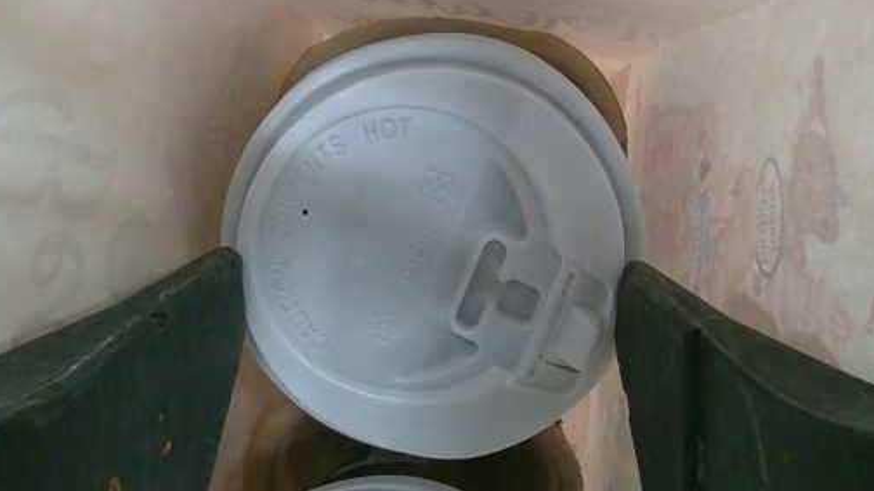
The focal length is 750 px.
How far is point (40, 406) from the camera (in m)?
0.078
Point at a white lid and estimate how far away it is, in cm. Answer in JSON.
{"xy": [436, 224], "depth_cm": 14.6}
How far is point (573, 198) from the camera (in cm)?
14.4
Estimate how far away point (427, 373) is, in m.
0.143
